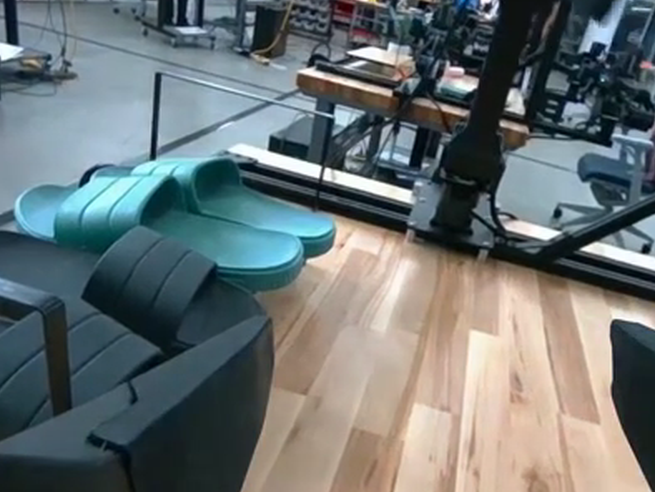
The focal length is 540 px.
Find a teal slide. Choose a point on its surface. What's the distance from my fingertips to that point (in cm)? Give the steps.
Where the fingertips would meet: pixel (452, 346), depth ≈ 11.0 cm
Teal slide: pixel (78, 216), depth ≈ 44.7 cm
Forward = object depth - fingertip depth = 44.7 - 11.0 = 33.7 cm
Right of the fingertips ≈ -28.1 cm
Down from the fingertips ≈ -4.8 cm
Distance = sqrt(forward^2 + right^2 + down^2) = sqrt(33.7^2 + (-28.1)^2 + (-4.8)^2) = 44.1 cm
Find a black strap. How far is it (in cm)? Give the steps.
Location: (150, 278)
Opposite edges: (104, 255), (188, 305)
Size in pixels = sqrt((188 - 104)^2 + (305 - 255)^2) = 98 px
Physical size ≈ 6.8 cm
Depth = focal length * physical size / size in pixels = 540 * 6.8 / 98 = 37.5 cm
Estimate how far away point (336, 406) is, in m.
0.45
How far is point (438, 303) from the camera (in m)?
0.63
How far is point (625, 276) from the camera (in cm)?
78.2
